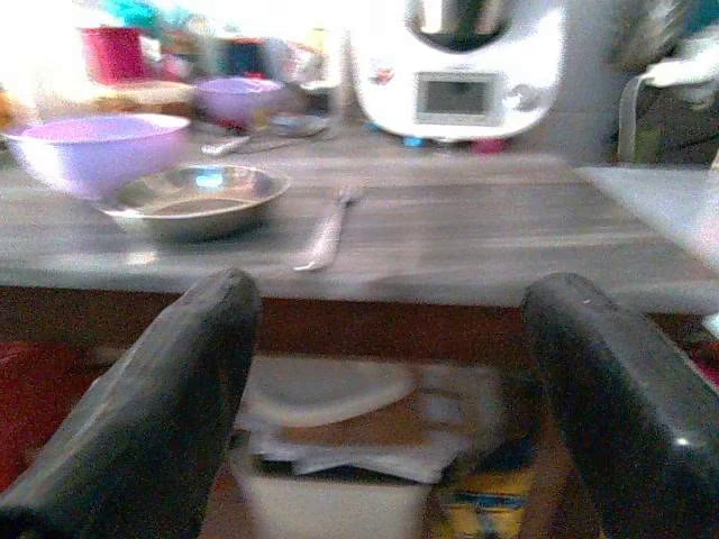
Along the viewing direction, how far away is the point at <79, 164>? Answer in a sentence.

In this image, the depth of the point at <79, 164> is roughly 37.3cm.

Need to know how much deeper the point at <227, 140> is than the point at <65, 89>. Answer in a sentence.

The depth gap between the point at <65, 89> and the farther point at <227, 140> is 10.4cm.

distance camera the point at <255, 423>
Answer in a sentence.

The point at <255, 423> has a depth from the camera of 75.3cm.

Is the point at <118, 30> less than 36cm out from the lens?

No

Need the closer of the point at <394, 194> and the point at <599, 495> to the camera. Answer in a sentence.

The point at <394, 194> and the point at <599, 495> differ in depth, and the closer of them is the point at <599, 495>.

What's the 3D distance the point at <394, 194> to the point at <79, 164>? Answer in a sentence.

The estimated distance from the point at <79, 164> to the point at <394, 194> is 27.8cm.

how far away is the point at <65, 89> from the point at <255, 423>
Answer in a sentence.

Between the point at <255, 423> and the point at <65, 89>, the distance is 55.6cm.

